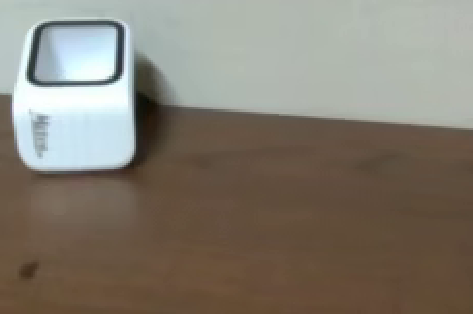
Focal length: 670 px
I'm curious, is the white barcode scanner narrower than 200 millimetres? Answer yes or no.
yes
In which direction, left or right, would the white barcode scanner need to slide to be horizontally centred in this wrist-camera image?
right
